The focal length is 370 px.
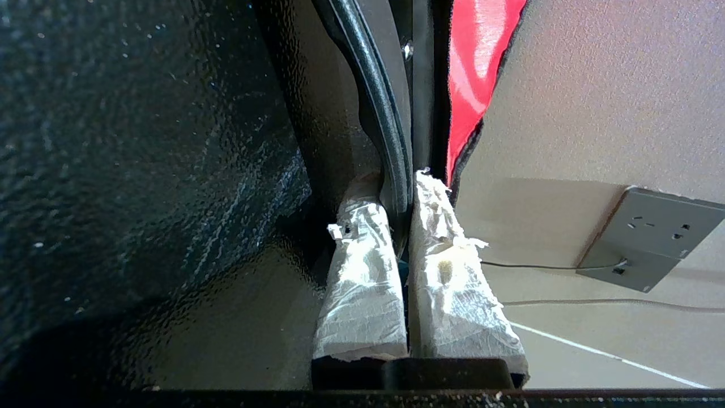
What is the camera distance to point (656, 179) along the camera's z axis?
0.396 m

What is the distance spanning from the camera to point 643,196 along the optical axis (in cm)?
41.3

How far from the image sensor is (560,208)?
47.1cm

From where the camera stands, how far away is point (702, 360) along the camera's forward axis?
57.9cm

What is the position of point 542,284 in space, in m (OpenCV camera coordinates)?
(0.283, 0.126, 0.578)

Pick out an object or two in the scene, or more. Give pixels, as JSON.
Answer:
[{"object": "red lid", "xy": [476, 62]}, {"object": "grey socket", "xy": [651, 237]}, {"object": "thin black handle", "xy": [385, 124]}, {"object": "case", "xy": [141, 141]}]

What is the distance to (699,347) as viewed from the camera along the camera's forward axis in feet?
1.832

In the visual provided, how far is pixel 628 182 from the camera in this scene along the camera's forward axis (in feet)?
1.352

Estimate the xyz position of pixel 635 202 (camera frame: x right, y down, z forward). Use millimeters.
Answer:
(317, -4, 422)

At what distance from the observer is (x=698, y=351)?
0.566 meters

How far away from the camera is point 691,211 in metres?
0.402
